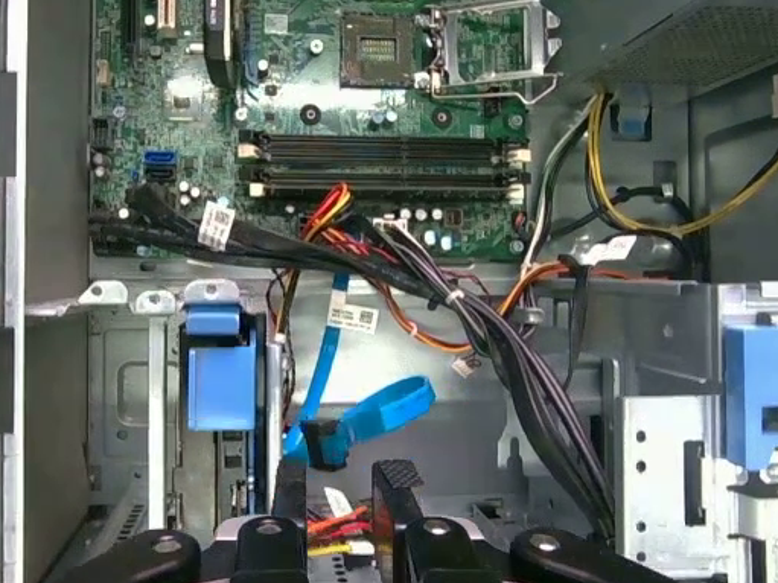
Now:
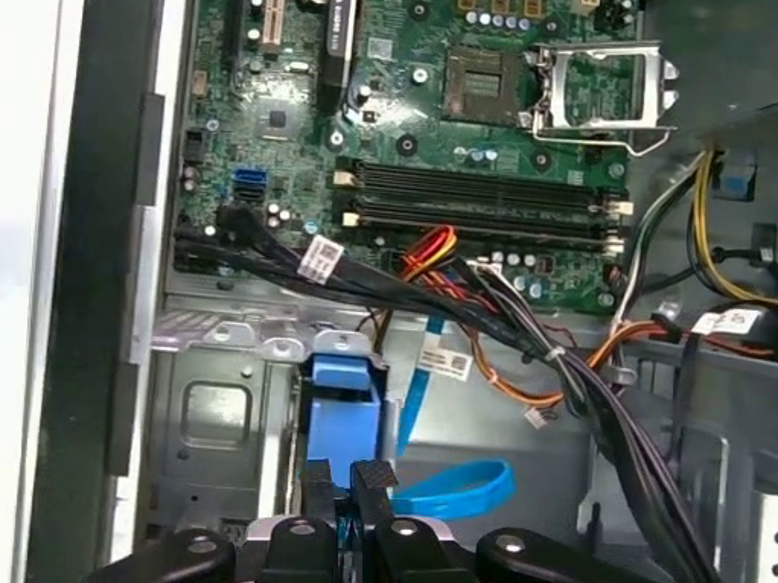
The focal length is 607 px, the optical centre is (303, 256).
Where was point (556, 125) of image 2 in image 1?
[452, 82]
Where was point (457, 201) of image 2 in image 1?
[363, 164]
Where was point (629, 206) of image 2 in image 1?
[527, 153]
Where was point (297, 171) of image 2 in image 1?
[206, 149]
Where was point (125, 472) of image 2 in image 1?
[10, 429]
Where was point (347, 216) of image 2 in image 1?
[253, 186]
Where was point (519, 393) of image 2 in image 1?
[441, 343]
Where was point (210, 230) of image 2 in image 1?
[124, 213]
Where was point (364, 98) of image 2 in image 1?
[263, 72]
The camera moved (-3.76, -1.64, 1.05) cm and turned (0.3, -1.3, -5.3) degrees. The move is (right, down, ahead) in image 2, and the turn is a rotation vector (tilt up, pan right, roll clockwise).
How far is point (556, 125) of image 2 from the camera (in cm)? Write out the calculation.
In image 1: (452, 82)
Lens distortion: small
Corrected for the turn = (452, 82) rotated by (-0.3, 1.3, 5.3) degrees = (482, 100)
Disparity in x = 482 − 556 = -74 px
Pixels from centre = 482 − 303 = 179 px
Depth = (focal length × move right − pixels from centre × move ahead) ÷ disparity = (607 × (-3.76) − 179 × 1.05) ÷ (-74) = (-2282.32 − 187.95) ÷ (-74) = -2470.27 ÷ (-74) = 33.4 cm
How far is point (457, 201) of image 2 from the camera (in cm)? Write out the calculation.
In image 1: (363, 164)
Lens distortion: small
Corrected for the turn = (363, 164) rotated by (-0.3, 1.3, 5.3) degrees = (385, 174)
Disparity in x = 385 − 457 = -72 px
Pixels from centre = 385 − 303 = 82 px
Depth = (focal length × move right − pixels from centre × move ahead) ÷ disparity = (607 × (-3.76) − 82 × 1.05) ÷ (-72) = (-2282.32 − 86.1) ÷ (-72) = -2368.42 ÷ (-72) = 32.9 cm
